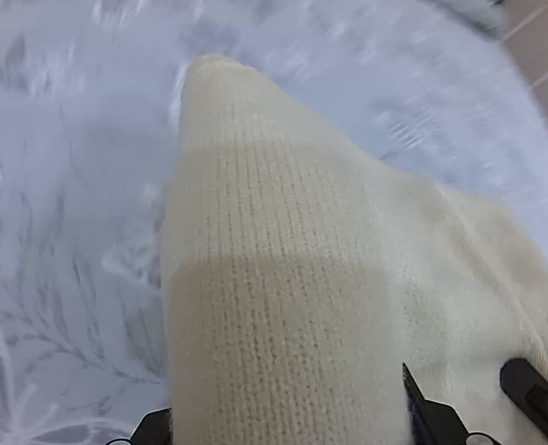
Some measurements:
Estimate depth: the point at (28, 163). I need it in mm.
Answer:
240 millimeters.
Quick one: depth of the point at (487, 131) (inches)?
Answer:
24.0 inches.
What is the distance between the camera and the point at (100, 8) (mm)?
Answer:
342 millimeters.
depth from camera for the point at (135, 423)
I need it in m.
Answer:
0.196 meters.
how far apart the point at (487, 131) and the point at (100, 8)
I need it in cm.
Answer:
66.4 centimeters.
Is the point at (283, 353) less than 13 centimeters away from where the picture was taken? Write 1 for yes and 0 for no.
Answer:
1
